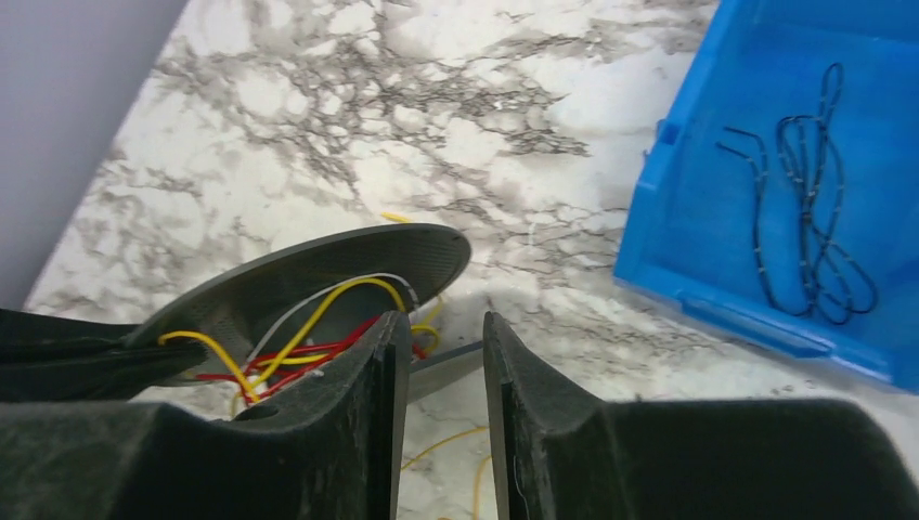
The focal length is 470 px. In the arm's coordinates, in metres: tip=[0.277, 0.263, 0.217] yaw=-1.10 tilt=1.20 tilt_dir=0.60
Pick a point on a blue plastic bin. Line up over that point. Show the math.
Blue plastic bin: at (776, 40)
Going straight down, the gripper lands at: (549, 371)
Offset right in the picture ≈ 0.176 m
Offset up in the picture ≈ 0.220 m
Picture right, in the arm's axes = (cos(yaw), sin(yaw)) = (cos(-1.10), sin(-1.10)) = (0.454, -0.891)
Picture up, in the arm's axes = (-sin(yaw), cos(yaw)) = (0.891, 0.454)
Move = offset right × picture right + offset up × picture up = 0.176 × (0.454, -0.891) + 0.220 × (0.891, 0.454) = (0.276, -0.057) m
New position = tip + move = (0.277, 0.263) + (0.276, -0.057) = (0.553, 0.206) m
Distance to move = √(0.276² + (-0.057)²) = 0.282 m
Lined up already (within 0.02 m)? 0.282 ≥ 0.02, so no
